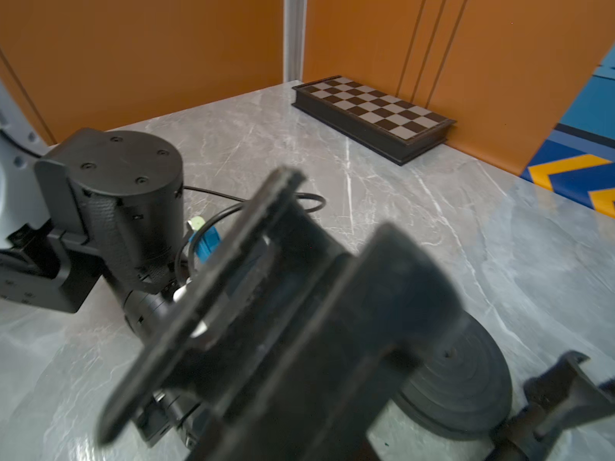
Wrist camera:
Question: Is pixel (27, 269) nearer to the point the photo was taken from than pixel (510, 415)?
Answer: yes

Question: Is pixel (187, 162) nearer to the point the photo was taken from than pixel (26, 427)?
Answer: no

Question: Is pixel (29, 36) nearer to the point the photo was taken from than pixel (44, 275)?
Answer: no

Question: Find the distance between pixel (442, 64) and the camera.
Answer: roughly 20.2 in

